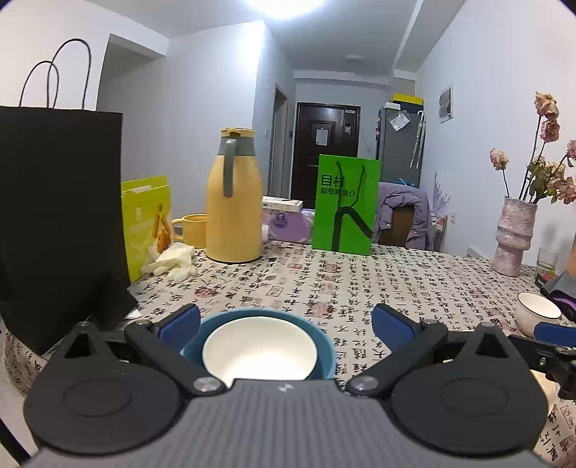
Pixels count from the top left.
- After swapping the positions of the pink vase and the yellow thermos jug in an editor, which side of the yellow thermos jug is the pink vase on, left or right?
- left
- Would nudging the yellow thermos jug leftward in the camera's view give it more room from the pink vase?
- yes
